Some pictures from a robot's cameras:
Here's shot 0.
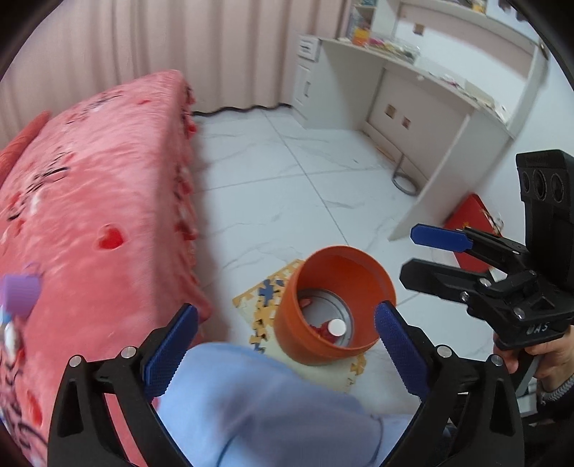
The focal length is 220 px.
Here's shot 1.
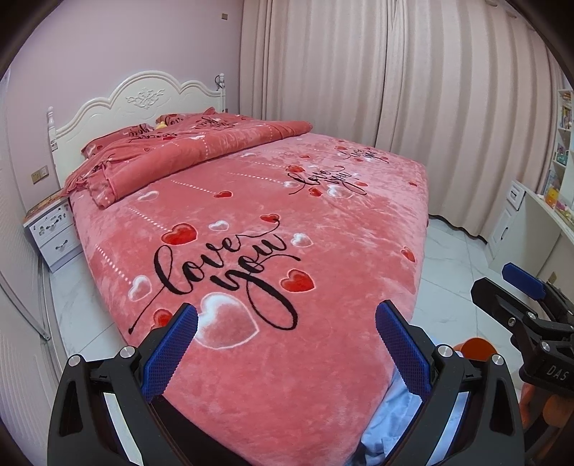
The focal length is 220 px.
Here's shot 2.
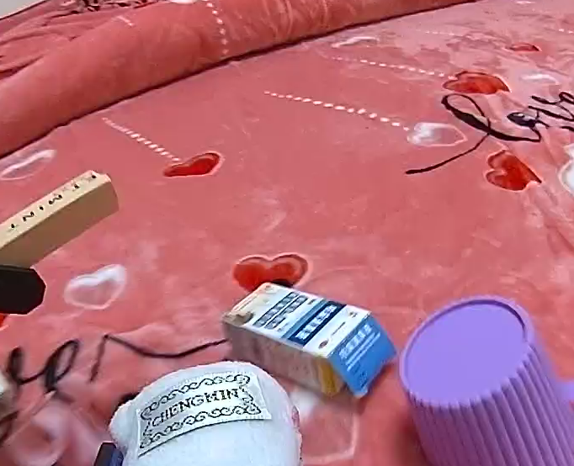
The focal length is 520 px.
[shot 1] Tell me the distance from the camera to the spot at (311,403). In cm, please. 22.0
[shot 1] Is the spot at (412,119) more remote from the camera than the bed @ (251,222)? Yes
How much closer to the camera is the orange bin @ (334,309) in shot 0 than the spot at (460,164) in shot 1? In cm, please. 69.9
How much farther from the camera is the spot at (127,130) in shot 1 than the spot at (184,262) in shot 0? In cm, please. 82.7
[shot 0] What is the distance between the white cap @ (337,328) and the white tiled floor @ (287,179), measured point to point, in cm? 79.9
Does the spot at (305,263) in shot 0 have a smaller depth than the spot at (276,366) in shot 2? No
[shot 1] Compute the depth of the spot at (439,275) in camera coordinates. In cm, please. 113.9
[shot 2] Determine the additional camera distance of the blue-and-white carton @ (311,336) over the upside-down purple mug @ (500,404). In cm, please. 7.5
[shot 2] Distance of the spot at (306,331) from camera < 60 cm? Yes
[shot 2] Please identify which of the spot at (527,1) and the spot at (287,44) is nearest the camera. spot at (287,44)
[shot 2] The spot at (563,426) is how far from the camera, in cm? 17.1
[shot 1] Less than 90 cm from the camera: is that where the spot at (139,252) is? Yes
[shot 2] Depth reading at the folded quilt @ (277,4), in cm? 88.6
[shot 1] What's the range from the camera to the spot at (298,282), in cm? 38.4
